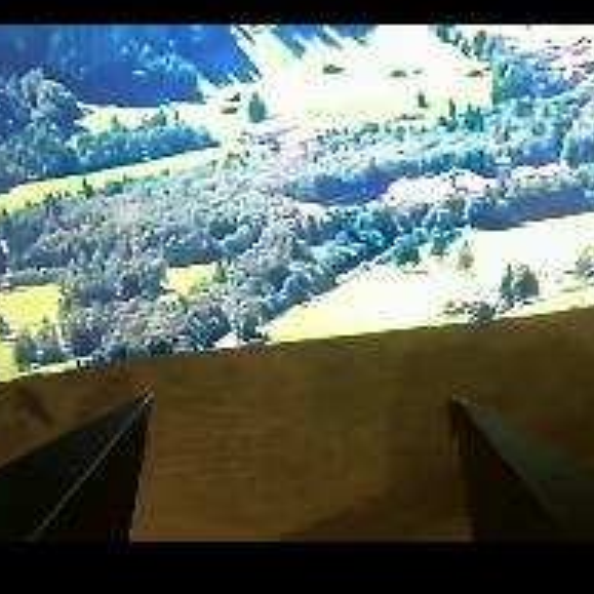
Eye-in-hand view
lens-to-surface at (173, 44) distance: 33 centimetres
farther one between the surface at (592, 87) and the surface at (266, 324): the surface at (266, 324)
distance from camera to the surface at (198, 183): 35 centimetres
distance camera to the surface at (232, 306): 36 centimetres
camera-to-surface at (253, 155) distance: 34 centimetres
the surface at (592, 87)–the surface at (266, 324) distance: 17 centimetres
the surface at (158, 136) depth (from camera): 35 centimetres
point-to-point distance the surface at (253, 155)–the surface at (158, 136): 5 centimetres
